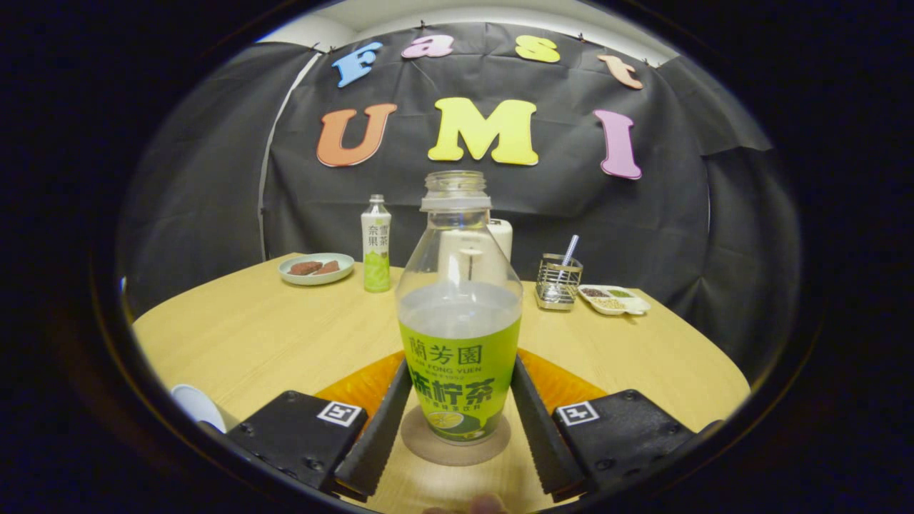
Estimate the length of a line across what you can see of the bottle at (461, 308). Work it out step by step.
Real size: about 5.7 cm
Opposite edges: (397, 308), (520, 308)
Apparent size = 520 - 397 = 123 px
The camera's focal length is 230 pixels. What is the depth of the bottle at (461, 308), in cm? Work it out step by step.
Distance = focal length * real size / apparent size = 230 * 5.7 / 123 = 10.7 cm
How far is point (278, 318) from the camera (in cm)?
28.6
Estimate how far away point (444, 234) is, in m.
0.10
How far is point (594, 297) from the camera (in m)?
0.43
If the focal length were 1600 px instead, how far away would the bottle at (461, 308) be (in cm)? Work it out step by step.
Distance = focal length * real size / apparent size = 1600 * 5.7 / 123 = 74.1 cm
